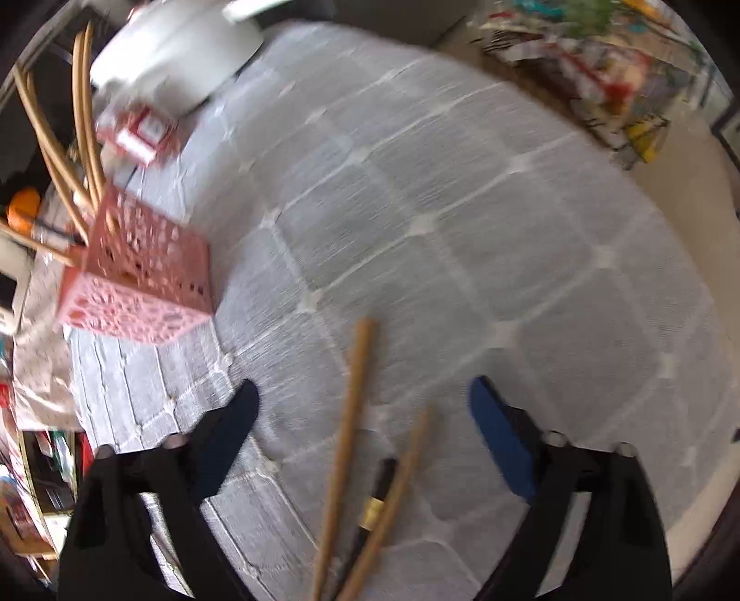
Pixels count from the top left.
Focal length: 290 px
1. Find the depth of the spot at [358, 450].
The depth is 5.0 in.
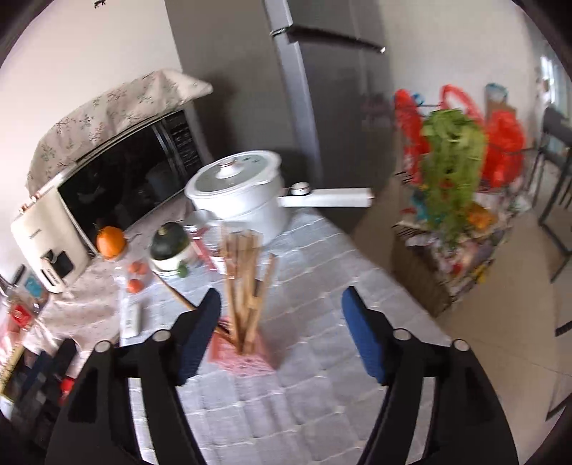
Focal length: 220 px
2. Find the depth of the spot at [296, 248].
The depth is 20.4 in.
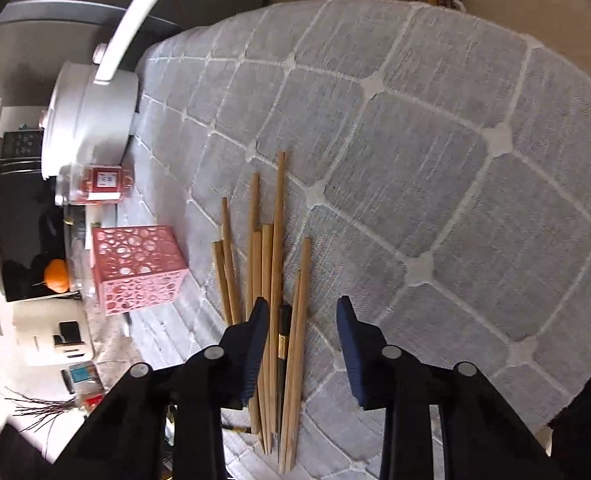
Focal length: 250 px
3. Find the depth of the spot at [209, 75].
The depth is 8.4 in.
